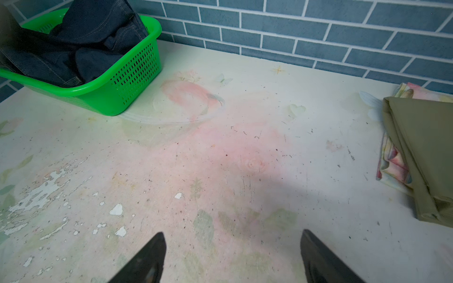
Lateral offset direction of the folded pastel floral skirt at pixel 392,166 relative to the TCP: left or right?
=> right
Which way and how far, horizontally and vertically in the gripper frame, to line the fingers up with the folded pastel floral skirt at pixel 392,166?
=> 10.5 inches to the right and 2.1 inches down
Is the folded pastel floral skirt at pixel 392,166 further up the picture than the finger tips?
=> yes
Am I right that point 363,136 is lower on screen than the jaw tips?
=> no
